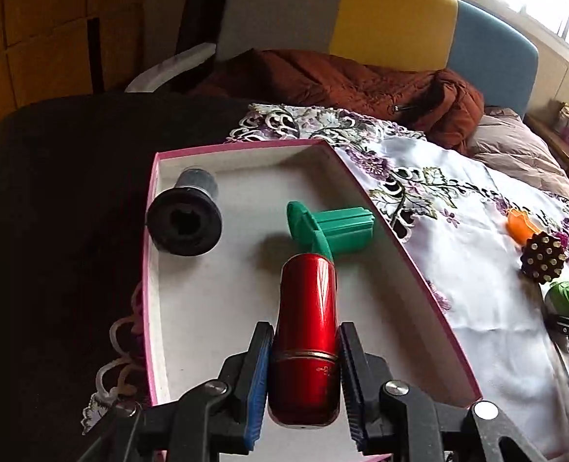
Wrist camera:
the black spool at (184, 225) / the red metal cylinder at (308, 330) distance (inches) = 5.9
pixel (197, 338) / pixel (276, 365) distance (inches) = 4.3
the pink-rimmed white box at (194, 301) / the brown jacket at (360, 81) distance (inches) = 28.3
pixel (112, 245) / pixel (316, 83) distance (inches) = 23.0
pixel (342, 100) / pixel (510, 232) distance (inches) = 17.3
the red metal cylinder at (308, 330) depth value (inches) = 3.9
